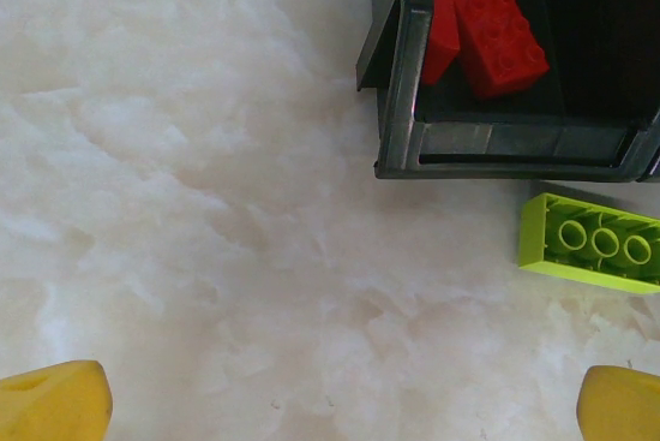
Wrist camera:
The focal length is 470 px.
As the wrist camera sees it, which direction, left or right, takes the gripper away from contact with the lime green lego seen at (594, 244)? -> Left
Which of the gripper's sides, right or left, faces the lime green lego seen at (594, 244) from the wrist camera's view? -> Right
